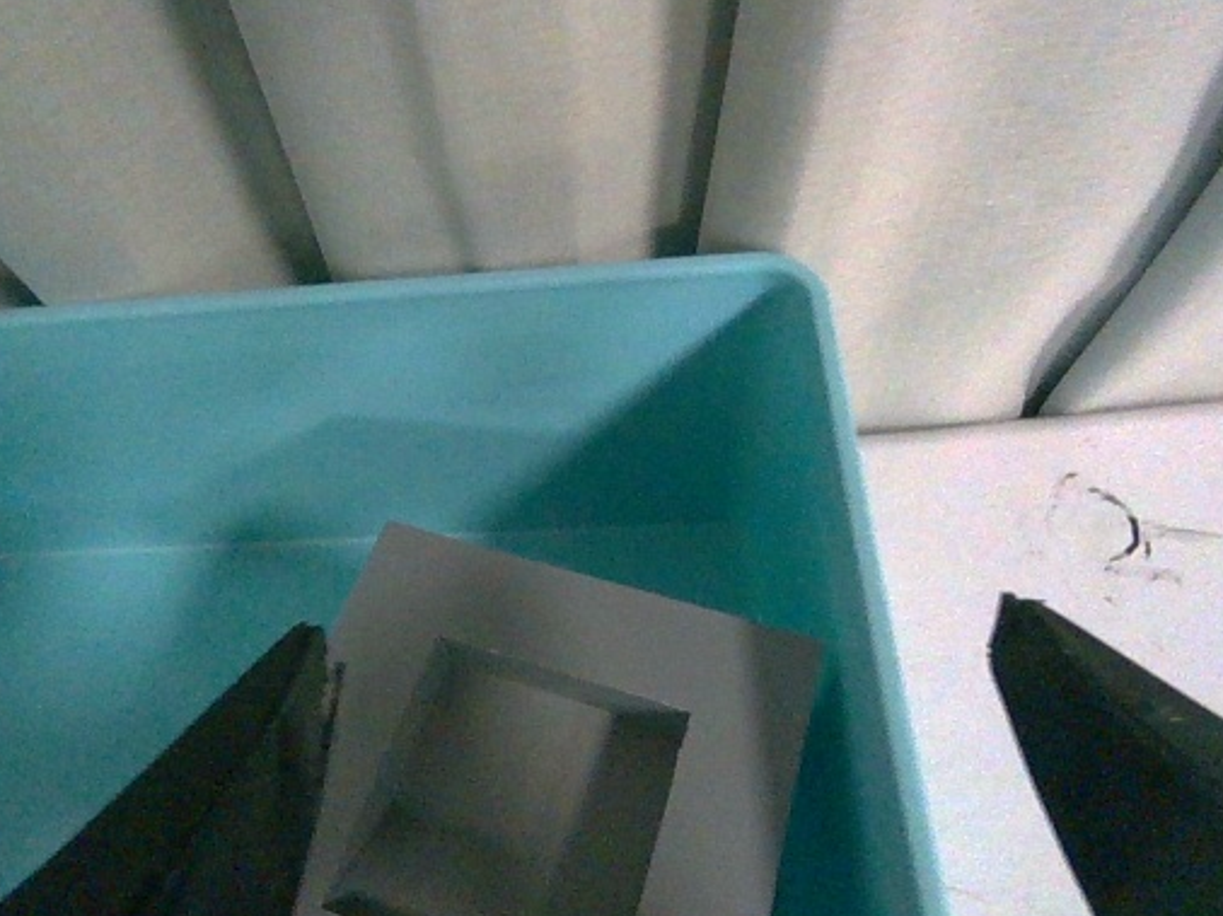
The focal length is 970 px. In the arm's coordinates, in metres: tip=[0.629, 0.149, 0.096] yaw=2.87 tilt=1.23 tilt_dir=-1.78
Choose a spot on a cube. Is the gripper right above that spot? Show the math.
Cube: pixel (542, 796)
Spot straight below the gripper: (651, 848)
Offset right in the image ~ -0.018 m
Offset up in the image ~ 0.010 m
Image right, in the arm's axes = (cos(yaw), sin(yaw)) = (cos(2.87), sin(2.87)) = (-0.963, 0.268)
Image up, in the arm's axes = (-sin(yaw), cos(yaw)) = (-0.268, -0.963)
Move = offset right * image right + offset up * image up = -0.018 * (-0.963, 0.268) + 0.010 * (-0.268, -0.963) = (0.015, -0.014) m
Target = tip + move = (0.629, 0.149) + (0.015, -0.014) = (0.644, 0.135) m
Length of the move = sqrt(0.015**2 + (-0.014)**2) = 0.021 m
Lined up (within 0.02 m)? 0.021 >= 0.02, so no
